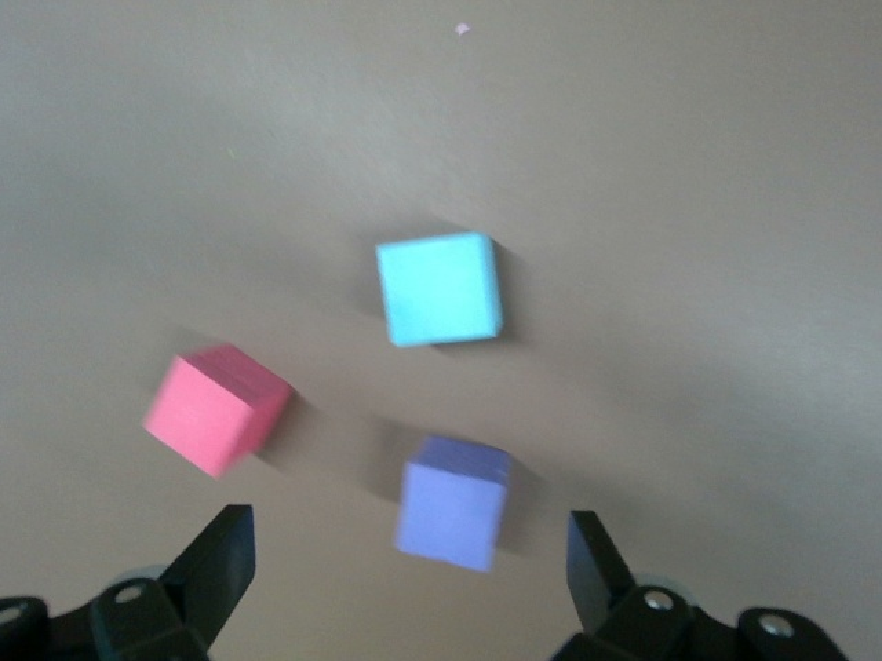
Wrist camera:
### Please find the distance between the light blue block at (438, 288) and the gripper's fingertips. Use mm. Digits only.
170

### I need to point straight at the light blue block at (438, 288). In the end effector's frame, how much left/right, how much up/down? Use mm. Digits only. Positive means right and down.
6, -77

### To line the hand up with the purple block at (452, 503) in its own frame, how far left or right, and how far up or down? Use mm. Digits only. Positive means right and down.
15, 54

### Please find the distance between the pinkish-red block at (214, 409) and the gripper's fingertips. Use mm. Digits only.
229

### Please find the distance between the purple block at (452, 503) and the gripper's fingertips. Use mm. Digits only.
167

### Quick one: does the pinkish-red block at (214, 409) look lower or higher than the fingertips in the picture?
higher

